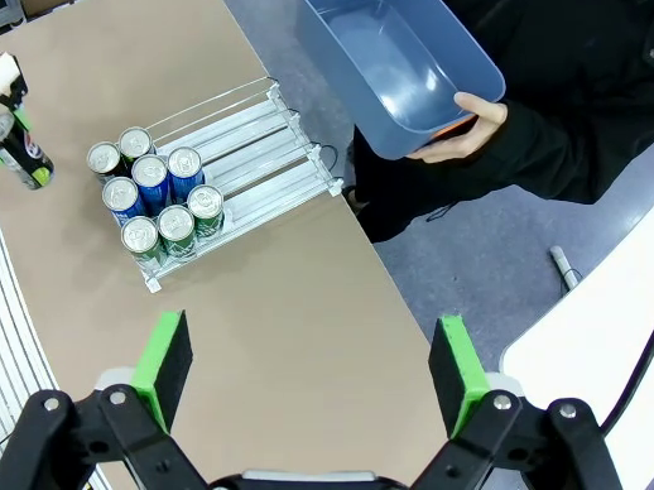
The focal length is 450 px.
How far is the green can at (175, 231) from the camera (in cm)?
63.5
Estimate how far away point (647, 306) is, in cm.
88.2
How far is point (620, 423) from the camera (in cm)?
75.9
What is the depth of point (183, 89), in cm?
85.4
